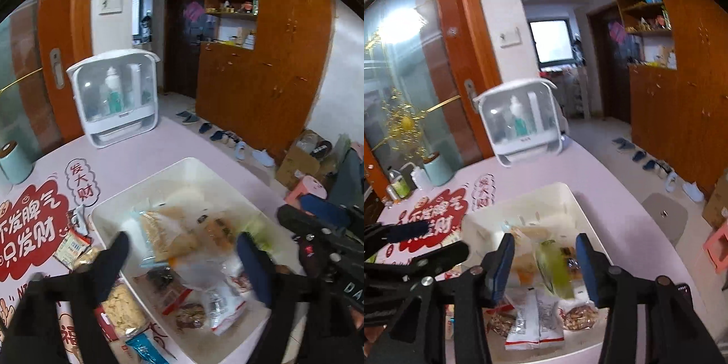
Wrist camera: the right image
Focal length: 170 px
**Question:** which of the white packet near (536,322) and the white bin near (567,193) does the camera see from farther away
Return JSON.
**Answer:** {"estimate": "white bin"}

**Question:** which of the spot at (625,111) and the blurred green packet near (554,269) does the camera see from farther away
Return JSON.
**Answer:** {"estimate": "spot at (625,111)"}

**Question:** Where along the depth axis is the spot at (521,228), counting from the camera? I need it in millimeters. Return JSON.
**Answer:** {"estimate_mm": 362}

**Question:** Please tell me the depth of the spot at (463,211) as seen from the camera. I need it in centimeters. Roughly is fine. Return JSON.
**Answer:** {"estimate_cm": 51}

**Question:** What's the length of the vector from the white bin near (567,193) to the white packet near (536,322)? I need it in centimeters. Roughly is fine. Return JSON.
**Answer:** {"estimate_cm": 26}

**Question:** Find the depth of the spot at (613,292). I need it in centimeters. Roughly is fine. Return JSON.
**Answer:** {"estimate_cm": 6}

